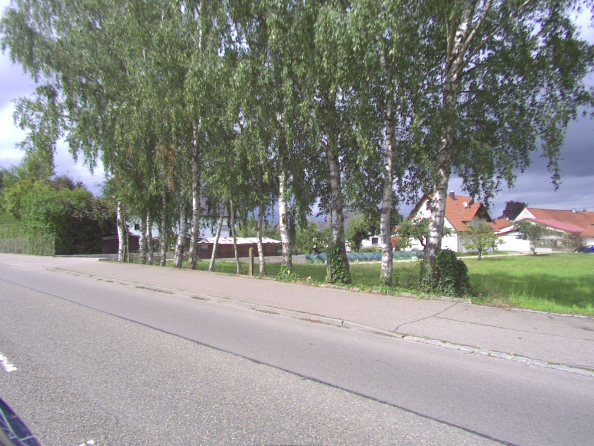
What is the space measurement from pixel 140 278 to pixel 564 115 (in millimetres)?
11187

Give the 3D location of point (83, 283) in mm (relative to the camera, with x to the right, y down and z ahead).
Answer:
(-6461, 1764, 11095)

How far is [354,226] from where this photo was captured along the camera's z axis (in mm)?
51557

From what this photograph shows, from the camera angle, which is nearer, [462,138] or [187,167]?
[462,138]

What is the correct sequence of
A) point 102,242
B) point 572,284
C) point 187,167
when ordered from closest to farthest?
1. point 187,167
2. point 572,284
3. point 102,242

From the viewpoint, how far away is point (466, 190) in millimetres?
9772

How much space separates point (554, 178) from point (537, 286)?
11.0 m

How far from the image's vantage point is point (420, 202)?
34.9 feet

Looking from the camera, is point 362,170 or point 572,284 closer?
point 362,170

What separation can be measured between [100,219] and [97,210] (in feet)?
2.15

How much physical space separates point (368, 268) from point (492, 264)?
15911mm

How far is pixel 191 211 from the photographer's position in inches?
567

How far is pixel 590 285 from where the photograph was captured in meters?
17.9

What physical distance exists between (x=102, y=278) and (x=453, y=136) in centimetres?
1083

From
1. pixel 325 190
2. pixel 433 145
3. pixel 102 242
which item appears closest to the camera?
pixel 433 145

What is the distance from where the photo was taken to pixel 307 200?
32.5 feet

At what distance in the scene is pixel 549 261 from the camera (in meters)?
40.3

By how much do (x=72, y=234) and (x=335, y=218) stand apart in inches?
870

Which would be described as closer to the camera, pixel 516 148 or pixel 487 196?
pixel 516 148

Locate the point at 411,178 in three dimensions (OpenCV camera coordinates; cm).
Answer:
(309, -118, 1006)

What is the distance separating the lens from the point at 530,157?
785 cm

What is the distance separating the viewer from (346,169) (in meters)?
9.42

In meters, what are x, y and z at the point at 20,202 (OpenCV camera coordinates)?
(-21.35, -1.55, 28.21)
